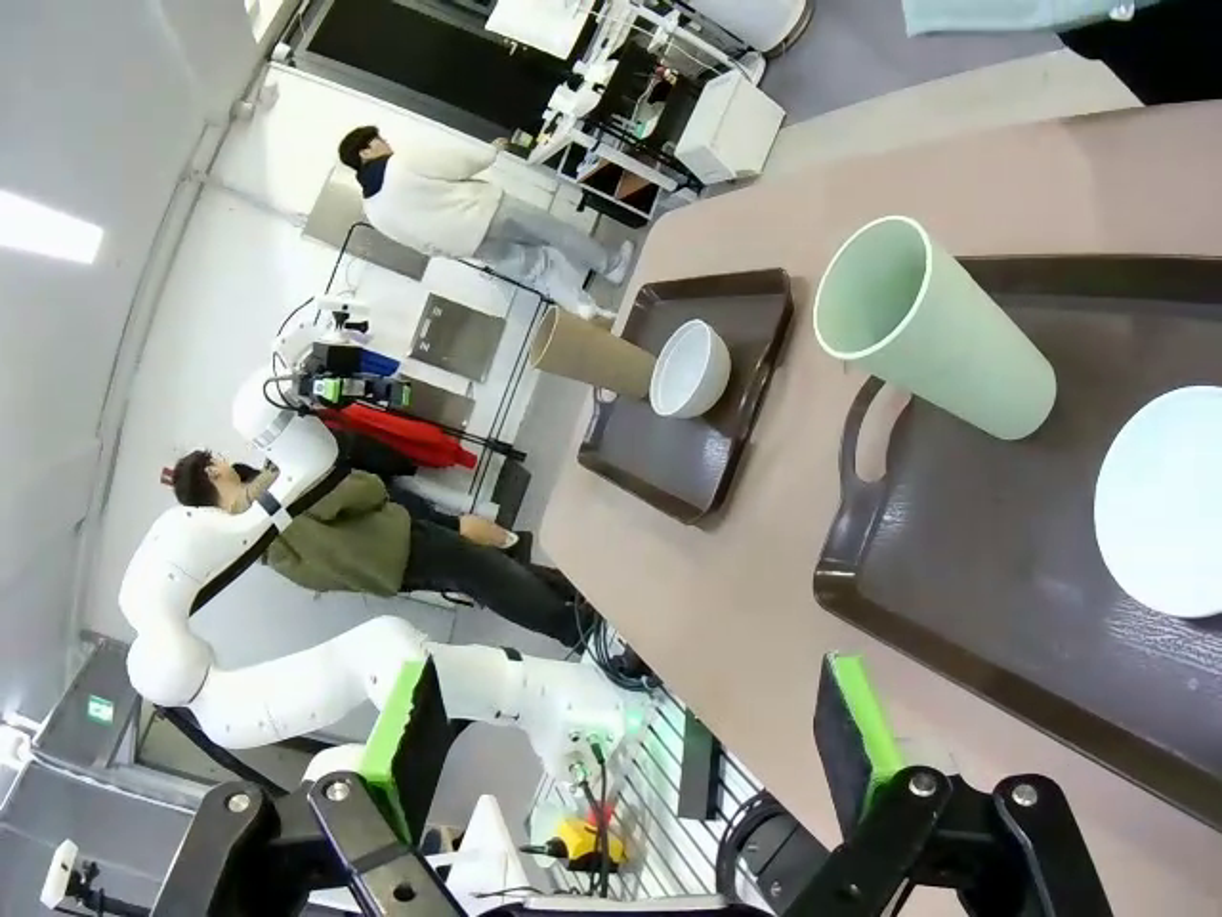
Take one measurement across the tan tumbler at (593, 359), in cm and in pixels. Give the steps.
Real span ≈ 7.1 cm
Edges: (584, 381), (606, 330)
Span in pixels = sqrt((606 - 584)^2 + (381 - 330)^2) = 56 px
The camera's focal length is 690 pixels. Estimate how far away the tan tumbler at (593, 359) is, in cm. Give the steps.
Depth = focal length * real span / span in pixels = 690 * 7.1 / 56 = 87.5 cm
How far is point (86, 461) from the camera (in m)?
3.43
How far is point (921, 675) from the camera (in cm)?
42.7
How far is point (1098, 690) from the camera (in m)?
0.31
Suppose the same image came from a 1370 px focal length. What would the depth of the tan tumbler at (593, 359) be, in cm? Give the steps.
Depth = focal length * real span / span in pixels = 1370 * 7.1 / 56 = 173.7 cm
